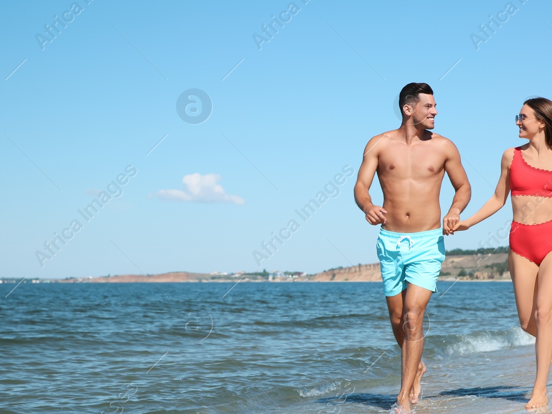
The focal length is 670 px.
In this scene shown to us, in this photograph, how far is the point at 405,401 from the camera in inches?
203

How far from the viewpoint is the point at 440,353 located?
10.5m

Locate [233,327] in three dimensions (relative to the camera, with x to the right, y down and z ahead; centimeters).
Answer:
(-103, 295, 1639)

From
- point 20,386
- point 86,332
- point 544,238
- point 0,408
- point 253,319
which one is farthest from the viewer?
point 253,319

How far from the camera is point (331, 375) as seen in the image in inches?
325

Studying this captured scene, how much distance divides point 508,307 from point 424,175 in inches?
970

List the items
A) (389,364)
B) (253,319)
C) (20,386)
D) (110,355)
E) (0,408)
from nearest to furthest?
(0,408)
(20,386)
(389,364)
(110,355)
(253,319)

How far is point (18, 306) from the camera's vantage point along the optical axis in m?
36.2

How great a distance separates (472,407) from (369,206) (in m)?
1.84

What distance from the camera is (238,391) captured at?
7.06 metres

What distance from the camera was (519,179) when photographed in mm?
4840

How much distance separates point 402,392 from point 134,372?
4.52 metres

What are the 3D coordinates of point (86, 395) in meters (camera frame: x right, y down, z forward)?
(-1.97, 1.96, 7.02)

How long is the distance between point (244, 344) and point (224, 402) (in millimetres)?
5339

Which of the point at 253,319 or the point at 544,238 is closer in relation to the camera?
the point at 544,238

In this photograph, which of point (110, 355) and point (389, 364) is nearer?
point (389, 364)

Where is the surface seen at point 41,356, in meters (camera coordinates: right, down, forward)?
(-3.80, 2.43, 10.99)

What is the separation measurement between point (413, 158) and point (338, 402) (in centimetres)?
253

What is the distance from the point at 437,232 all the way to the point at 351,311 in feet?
65.2

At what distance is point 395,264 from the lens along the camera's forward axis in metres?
5.17

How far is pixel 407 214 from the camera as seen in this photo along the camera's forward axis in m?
5.11

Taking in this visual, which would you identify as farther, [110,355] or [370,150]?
[110,355]

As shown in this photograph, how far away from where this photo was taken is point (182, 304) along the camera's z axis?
116 feet
